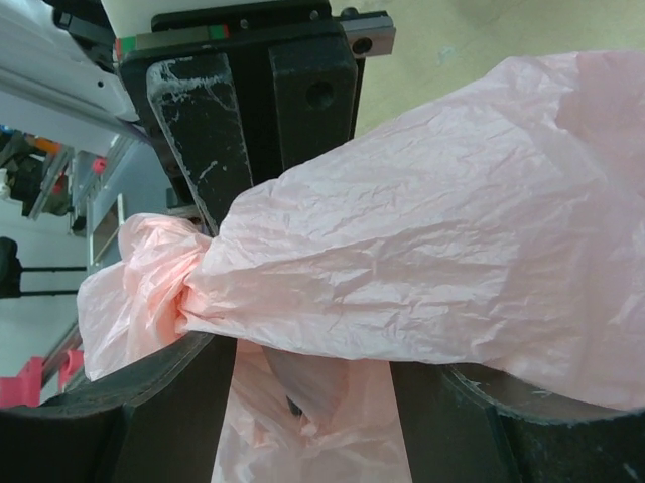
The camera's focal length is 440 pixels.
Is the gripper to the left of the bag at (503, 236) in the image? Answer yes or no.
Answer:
yes
